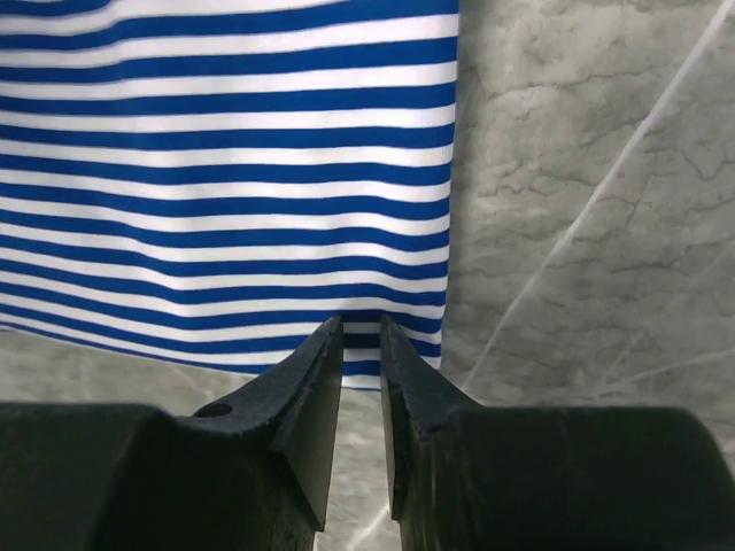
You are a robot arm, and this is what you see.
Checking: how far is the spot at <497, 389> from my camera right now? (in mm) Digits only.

149

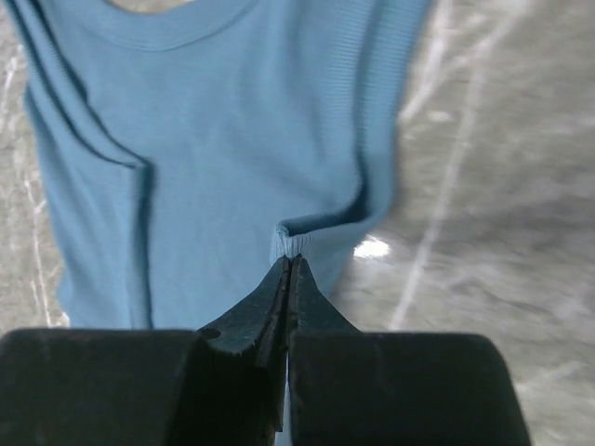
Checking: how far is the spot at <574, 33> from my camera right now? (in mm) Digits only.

140

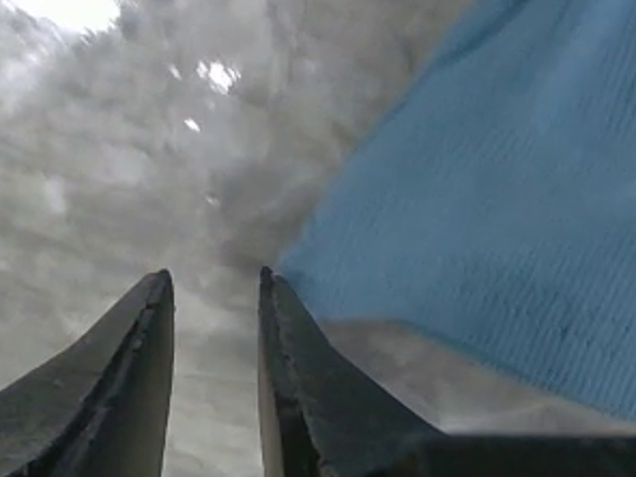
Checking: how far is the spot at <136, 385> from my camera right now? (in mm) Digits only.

116

